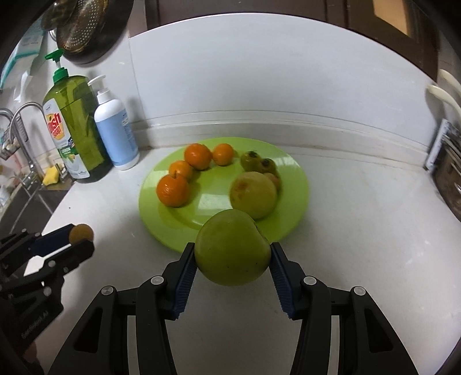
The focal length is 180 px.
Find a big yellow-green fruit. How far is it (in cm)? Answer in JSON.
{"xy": [232, 253], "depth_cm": 9.3}
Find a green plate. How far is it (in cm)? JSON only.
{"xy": [175, 227], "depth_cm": 18.4}
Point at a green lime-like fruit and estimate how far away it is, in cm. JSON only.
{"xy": [250, 160], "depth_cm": 23.8}
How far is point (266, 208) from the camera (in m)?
0.17
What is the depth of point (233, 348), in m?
0.11
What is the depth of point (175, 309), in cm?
6.4
